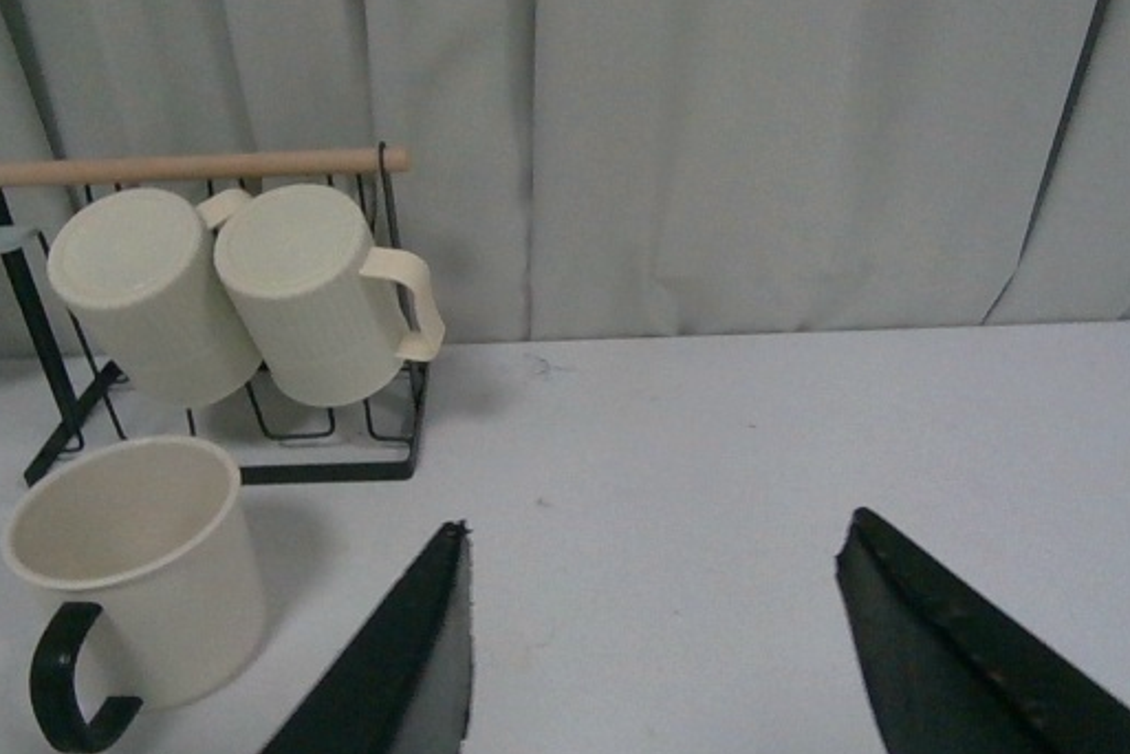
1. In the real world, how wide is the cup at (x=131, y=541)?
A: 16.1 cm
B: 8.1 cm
B: 8.1 cm
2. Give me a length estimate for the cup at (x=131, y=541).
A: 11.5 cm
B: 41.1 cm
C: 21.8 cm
A: 11.5 cm
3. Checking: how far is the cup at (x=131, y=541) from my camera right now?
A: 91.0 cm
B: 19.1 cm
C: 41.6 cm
C: 41.6 cm
